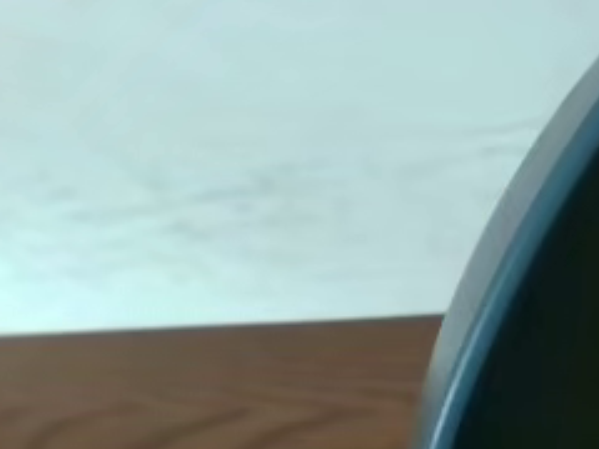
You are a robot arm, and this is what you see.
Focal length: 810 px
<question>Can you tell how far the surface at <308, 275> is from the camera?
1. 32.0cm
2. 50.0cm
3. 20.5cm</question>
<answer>2.</answer>
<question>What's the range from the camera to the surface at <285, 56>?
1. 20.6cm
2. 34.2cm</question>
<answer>2.</answer>
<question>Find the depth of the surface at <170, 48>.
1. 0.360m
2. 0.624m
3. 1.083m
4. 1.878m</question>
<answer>1.</answer>
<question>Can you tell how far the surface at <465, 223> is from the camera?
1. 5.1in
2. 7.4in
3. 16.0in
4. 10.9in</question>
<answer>3.</answer>
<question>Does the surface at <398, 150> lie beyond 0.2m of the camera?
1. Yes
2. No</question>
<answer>1.</answer>
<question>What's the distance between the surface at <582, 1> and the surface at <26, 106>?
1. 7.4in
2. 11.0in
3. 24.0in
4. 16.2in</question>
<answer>2.</answer>
